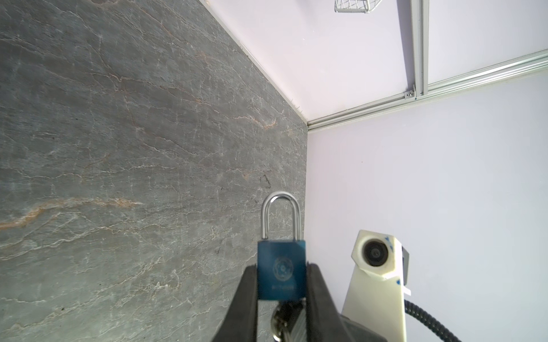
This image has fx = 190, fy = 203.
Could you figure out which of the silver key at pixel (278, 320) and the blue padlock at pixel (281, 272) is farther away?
The blue padlock.
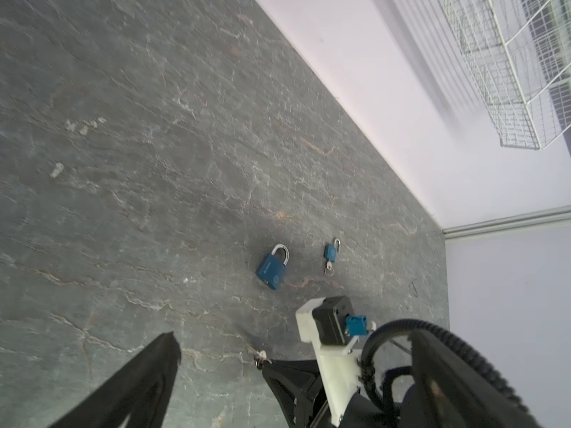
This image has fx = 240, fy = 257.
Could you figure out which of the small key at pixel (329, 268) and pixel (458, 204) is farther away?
Pixel (458, 204).
